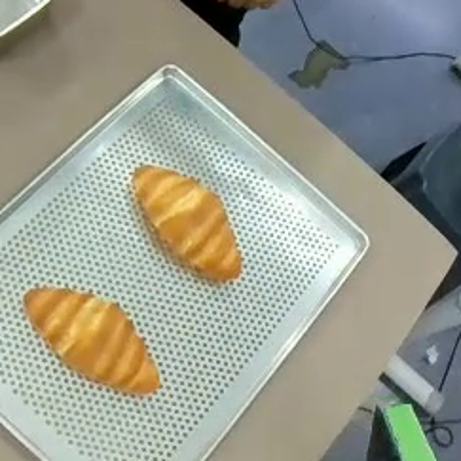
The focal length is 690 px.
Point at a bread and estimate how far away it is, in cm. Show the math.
Location: (88, 331)
Endpoints: (52, 288), (142, 394)
Size in pixels = √((142 − 52)² + (394 − 288)²) = 139 px
Real size ≈ 12.7 cm
Distance from the camera = focal length × real size / size in pixels = 690 × 12.7 / 139 = 63.0 cm
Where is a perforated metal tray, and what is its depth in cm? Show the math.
Location: (74, 232)
Endpoints: (25, 188), (255, 392)
Size in pixels = √((255 − 25)² + (392 − 188)²) = 307 px
Real size ≈ 30.6 cm
Distance from the camera = focal length × real size / size in pixels = 690 × 30.6 / 307 = 68.8 cm
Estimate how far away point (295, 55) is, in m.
1.96
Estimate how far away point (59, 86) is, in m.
0.73
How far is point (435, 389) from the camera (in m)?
1.66
